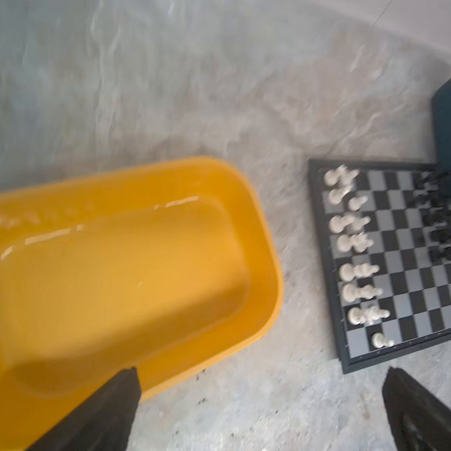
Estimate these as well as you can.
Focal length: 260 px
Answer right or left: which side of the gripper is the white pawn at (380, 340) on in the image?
right
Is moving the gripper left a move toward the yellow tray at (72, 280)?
Yes.
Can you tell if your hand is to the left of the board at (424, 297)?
Yes.
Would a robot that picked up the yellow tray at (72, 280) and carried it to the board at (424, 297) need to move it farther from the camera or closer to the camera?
farther
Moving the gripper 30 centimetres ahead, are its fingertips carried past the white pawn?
Yes.
